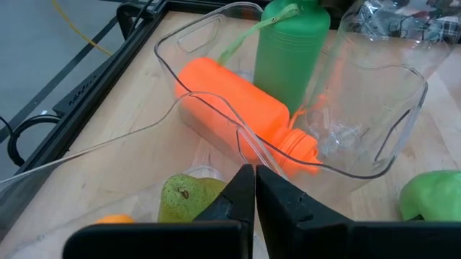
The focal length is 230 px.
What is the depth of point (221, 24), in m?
0.489
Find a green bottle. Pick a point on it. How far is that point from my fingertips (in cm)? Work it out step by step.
Where the fingertips would meet: at (254, 172), depth ≈ 11.0 cm
Green bottle: at (292, 38), depth ≈ 23.6 cm
Forward = object depth - fingertip depth = 23.6 - 11.0 = 12.6 cm
Right of the fingertips ≈ 5.0 cm
Down from the fingertips ≈ -11.4 cm
Distance = sqrt(forward^2 + right^2 + down^2) = sqrt(12.6^2 + 5.0^2 + (-11.4)^2) = 17.7 cm
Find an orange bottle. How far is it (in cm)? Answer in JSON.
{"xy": [205, 76], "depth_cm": 28.0}
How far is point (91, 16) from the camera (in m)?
2.164
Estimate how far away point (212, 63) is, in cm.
29.5
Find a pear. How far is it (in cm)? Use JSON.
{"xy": [189, 193], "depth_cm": 16.3}
